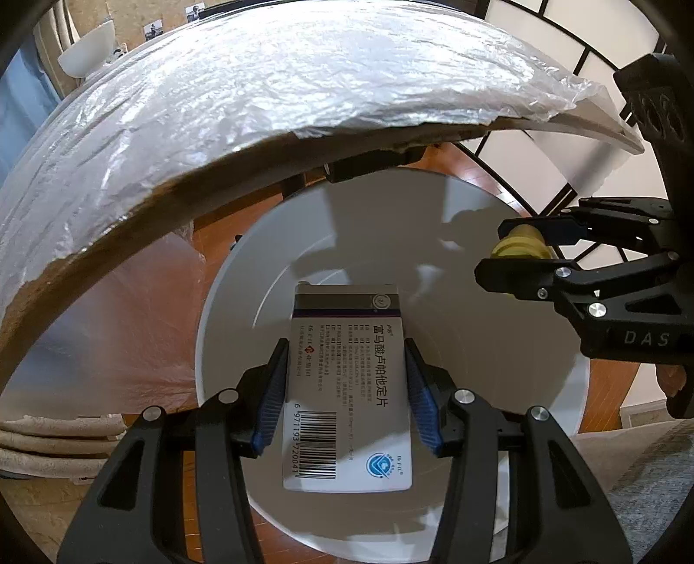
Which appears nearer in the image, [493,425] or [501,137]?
[493,425]

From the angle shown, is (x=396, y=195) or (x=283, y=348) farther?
(x=396, y=195)

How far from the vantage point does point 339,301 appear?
10.2cm

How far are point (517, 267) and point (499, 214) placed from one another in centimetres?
7.5

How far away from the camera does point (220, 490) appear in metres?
0.038

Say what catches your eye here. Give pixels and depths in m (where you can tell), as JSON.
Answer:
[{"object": "flat medicine box", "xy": [347, 391], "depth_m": 0.084}, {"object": "white bin", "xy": [433, 243]}]

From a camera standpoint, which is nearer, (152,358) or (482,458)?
(482,458)

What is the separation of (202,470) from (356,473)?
0.047 m

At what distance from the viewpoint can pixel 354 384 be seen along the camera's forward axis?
86 mm

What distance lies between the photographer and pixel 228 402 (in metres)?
0.064

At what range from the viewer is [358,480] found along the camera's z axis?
0.066 m

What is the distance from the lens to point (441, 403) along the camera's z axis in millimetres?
67

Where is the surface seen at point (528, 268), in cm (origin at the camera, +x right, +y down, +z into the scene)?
(7.5, -0.6, 9.0)

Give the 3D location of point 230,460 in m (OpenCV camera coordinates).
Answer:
(-0.026, 0.040, 0.047)

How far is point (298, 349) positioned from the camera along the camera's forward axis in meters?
0.092

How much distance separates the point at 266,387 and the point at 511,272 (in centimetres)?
10.3

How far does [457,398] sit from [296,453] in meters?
0.053

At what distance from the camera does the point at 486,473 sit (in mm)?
42
